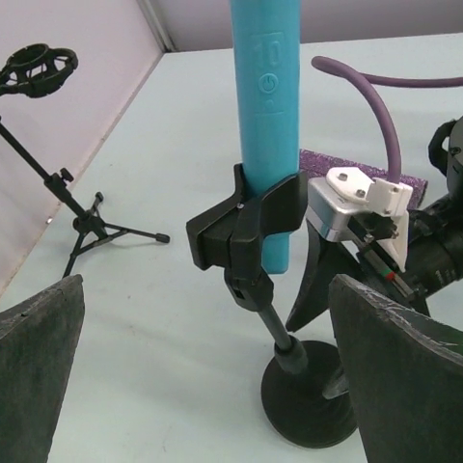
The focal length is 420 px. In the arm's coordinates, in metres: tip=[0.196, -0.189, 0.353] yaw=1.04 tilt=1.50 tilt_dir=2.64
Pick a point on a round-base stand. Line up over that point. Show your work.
Round-base stand: at (311, 419)
Spot straight below the gripper: (328, 441)
Offset right in the image ≈ -0.014 m
Offset up in the image ≈ 0.021 m
Image right, in the arm's axes = (cos(yaw), sin(yaw)) = (cos(1.04), sin(1.04)) = (0.506, 0.862)
Image up, in the arm's axes = (-sin(yaw), cos(yaw)) = (-0.862, 0.506)
Move = offset right * image right + offset up * image up = -0.014 * (0.506, 0.862) + 0.021 * (-0.862, 0.506) = (-0.025, -0.001) m
Goal = tip + move = (0.196, -0.189) + (-0.025, -0.001) = (0.171, -0.190) m
Length of the move = sqrt((-0.025)^2 + (-0.001)^2) = 0.025 m
Lined up before moving (within 0.02 m)? 0.025 >= 0.02, so no
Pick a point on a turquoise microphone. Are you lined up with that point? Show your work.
Turquoise microphone: at (265, 18)
Spot straight below the gripper: (328, 441)
Offset right in the image ≈ 0.038 m (measured in the arm's xy plane; from this camera angle, the point appears left of the landing spot)
Offset up in the image ≈ 0.119 m
Image right, in the arm's axes = (cos(yaw), sin(yaw)) = (cos(1.04), sin(1.04)) = (0.506, 0.862)
Image up, in the arm's axes = (-sin(yaw), cos(yaw)) = (-0.862, 0.506)
Move = offset right * image right + offset up * image up = 0.038 * (0.506, 0.862) + 0.119 * (-0.862, 0.506) = (-0.083, 0.093) m
Goal = tip + move = (0.196, -0.189) + (-0.083, 0.093) = (0.113, -0.096) m
Length of the move = sqrt((-0.083)^2 + 0.093^2) = 0.125 m
Lined up (within 0.02 m)? 0.125 >= 0.02, so no
